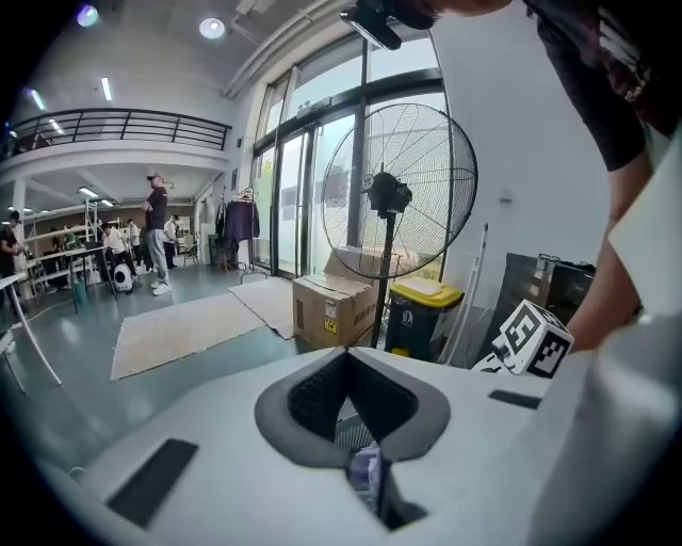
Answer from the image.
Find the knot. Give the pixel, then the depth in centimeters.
knot not visible
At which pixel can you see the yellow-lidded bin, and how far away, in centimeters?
(423,315), 77.8 cm
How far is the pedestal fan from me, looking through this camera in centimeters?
~136.1 cm
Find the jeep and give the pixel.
can't see any jeep
